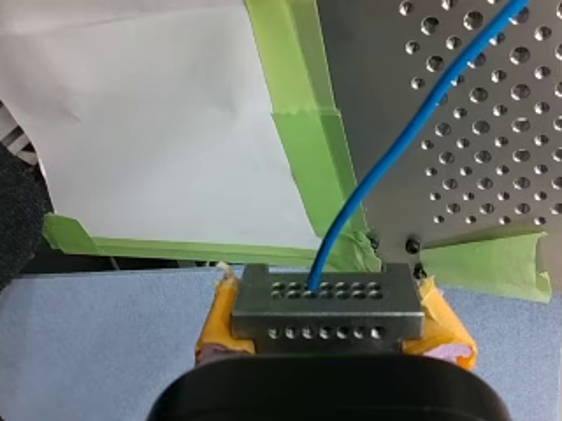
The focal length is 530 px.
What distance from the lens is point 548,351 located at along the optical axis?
1.416ft

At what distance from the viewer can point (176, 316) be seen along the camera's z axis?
51.2 centimetres

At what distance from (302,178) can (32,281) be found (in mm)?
320

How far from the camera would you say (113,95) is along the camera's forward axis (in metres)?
0.38

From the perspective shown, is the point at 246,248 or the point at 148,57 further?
the point at 246,248

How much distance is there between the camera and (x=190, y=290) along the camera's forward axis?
1.611ft

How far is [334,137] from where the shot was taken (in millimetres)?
326

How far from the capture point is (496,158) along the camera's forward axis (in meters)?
0.29

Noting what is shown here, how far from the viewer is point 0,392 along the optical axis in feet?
2.07

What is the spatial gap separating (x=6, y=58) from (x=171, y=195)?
0.15 m

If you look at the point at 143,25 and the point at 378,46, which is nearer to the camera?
the point at 378,46

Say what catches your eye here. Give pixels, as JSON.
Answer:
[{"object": "cable", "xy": [399, 148]}]

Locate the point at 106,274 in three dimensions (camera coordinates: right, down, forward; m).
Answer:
(-0.163, 0.060, 0.507)

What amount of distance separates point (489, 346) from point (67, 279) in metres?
0.39

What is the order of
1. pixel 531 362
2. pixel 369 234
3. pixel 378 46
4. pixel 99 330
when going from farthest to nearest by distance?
1. pixel 99 330
2. pixel 531 362
3. pixel 369 234
4. pixel 378 46

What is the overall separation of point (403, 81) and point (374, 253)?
0.470ft

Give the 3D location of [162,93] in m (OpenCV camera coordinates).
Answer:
(-0.078, -0.077, 0.357)

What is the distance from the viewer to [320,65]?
0.29 m
